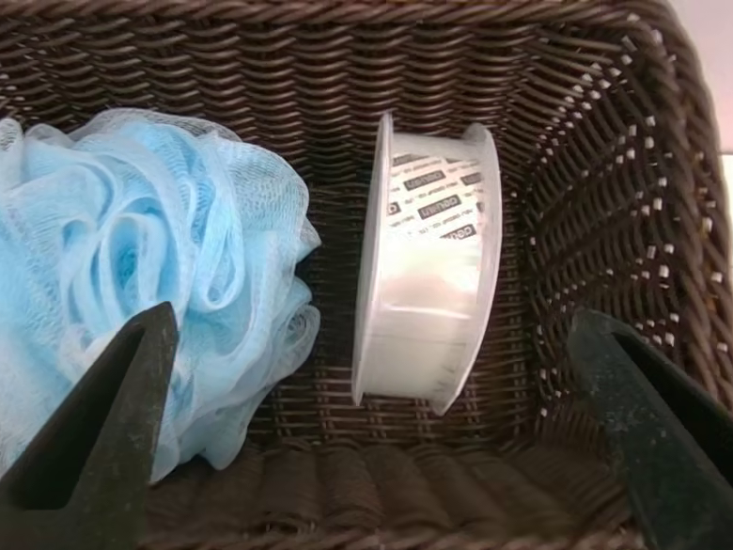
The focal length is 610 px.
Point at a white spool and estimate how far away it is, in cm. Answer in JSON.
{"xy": [432, 228], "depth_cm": 19.7}
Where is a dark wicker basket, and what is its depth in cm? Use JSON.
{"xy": [374, 495], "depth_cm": 21.1}
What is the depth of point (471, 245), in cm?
19.7
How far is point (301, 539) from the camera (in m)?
0.179
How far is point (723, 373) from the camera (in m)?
0.185
